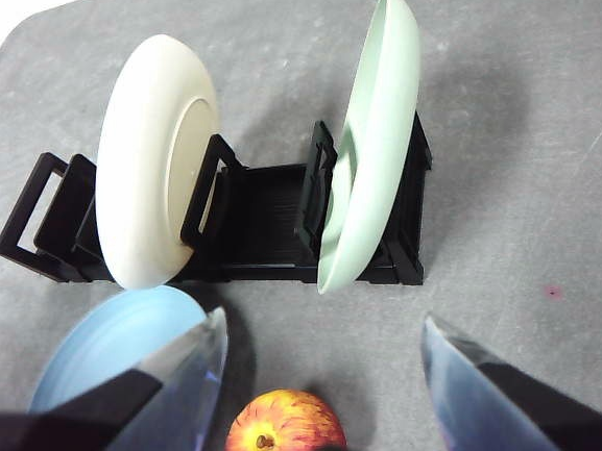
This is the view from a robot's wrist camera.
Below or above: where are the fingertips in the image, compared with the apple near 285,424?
above

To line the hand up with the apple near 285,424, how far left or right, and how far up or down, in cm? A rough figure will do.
2 centimeters to the left, then 13 centimeters down

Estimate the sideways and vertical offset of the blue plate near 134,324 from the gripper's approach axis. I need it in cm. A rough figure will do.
18 centimeters to the left, then 16 centimeters down

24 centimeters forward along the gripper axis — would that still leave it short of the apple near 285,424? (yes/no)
no

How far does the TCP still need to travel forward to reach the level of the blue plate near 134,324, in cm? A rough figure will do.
~26 centimeters

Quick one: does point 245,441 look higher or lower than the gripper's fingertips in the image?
lower

